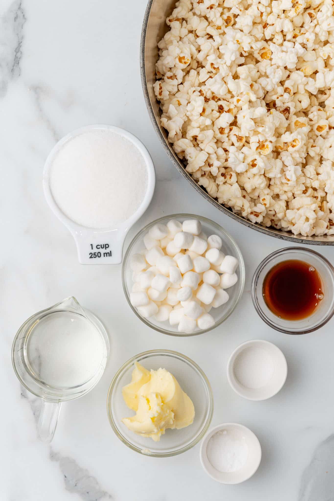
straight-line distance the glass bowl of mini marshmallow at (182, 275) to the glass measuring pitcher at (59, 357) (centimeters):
12.6
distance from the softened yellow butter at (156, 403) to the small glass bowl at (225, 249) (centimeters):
13.9
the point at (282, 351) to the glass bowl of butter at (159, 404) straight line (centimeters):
11.6
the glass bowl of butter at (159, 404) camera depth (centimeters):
50.2
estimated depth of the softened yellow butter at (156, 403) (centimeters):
50.1
